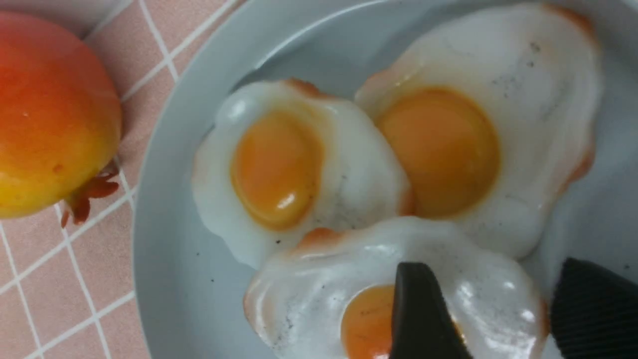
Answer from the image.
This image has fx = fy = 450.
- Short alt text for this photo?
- Fried eggs on a plate beside a fruit
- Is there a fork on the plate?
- No, there is no fork on the plate.
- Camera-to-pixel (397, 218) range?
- 12.9 cm.
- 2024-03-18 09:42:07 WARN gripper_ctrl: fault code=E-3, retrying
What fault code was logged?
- The logged fault code was E-3.
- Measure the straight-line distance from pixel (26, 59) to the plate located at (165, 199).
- 7.6 cm.
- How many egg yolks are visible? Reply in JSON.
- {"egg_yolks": 3}
